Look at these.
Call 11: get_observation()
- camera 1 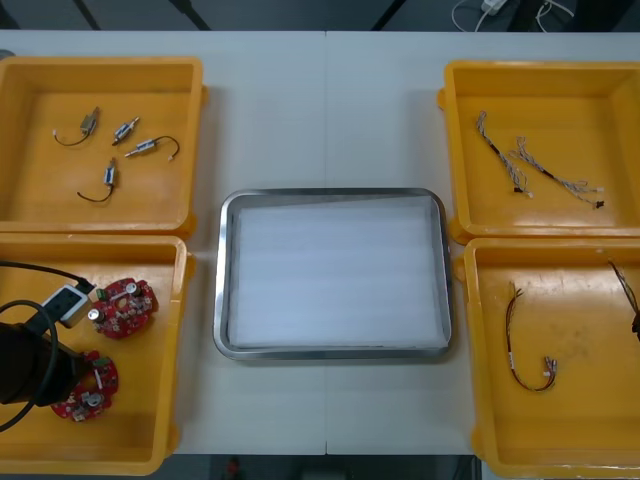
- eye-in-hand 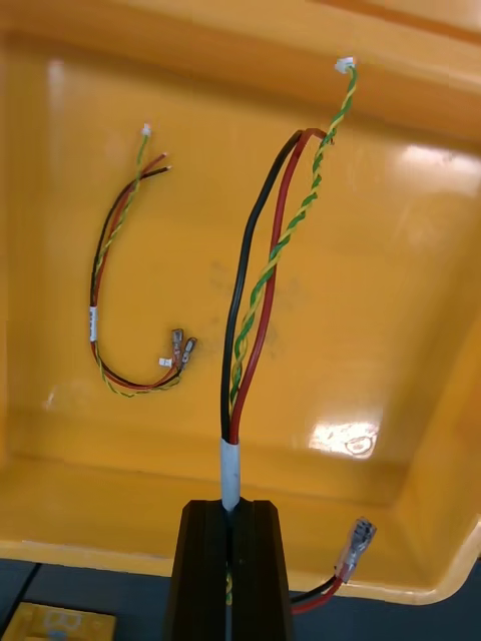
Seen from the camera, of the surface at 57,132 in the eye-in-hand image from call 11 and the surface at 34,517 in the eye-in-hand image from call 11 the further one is the surface at 34,517 in the eye-in-hand image from call 11.
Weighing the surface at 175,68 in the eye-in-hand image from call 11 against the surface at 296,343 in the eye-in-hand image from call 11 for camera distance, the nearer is the surface at 175,68 in the eye-in-hand image from call 11.
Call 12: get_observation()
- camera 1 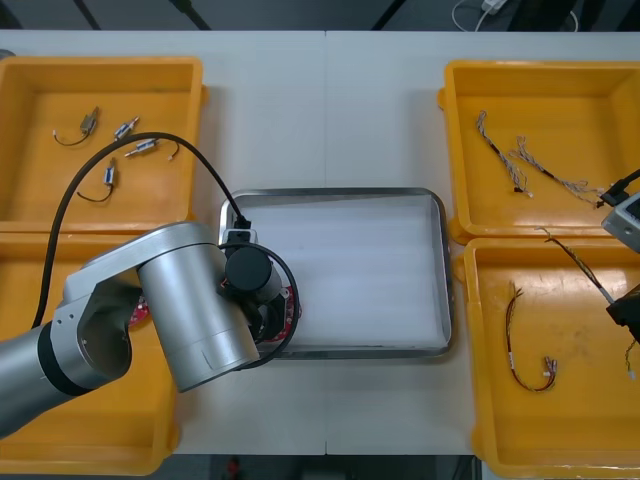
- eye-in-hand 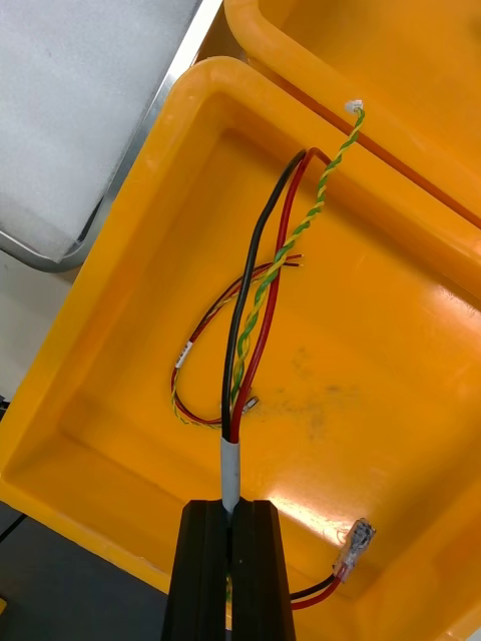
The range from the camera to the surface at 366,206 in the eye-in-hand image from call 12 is 22.3 cm.
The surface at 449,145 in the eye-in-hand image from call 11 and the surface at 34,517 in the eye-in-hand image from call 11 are 33.2 cm apart.
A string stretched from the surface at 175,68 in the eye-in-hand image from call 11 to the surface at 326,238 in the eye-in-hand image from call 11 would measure 12.1 cm.
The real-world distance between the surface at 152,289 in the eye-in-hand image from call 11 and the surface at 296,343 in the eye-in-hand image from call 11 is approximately 9.8 cm.
